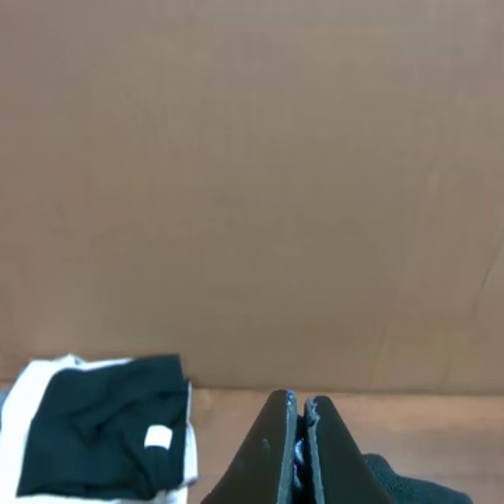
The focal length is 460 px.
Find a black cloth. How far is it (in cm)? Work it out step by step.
Pixel: (91, 461)
Edges: (32, 422), (186, 430)
Apparent size = √((186 − 32)² + (430 − 422)²) = 154 px
Actual size ≈ 21.0 cm
Depth = focal length × actual size / apparent size = 460 × 21.0 / 154 = 62.7 cm
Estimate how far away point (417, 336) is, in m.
0.79
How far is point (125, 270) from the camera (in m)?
0.66
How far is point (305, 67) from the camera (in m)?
0.50
